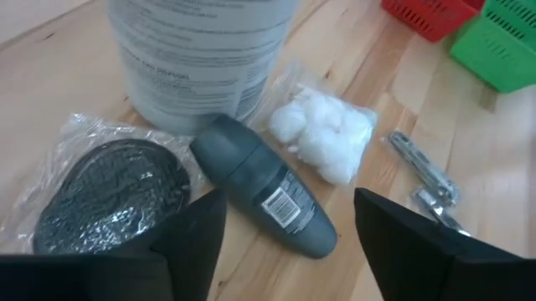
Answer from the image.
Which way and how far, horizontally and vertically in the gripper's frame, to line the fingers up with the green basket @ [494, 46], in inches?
right 9.8 inches and up 2.6 inches
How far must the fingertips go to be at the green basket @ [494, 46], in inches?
about 13.8 inches
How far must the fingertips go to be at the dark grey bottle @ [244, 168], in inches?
about 2.3 inches
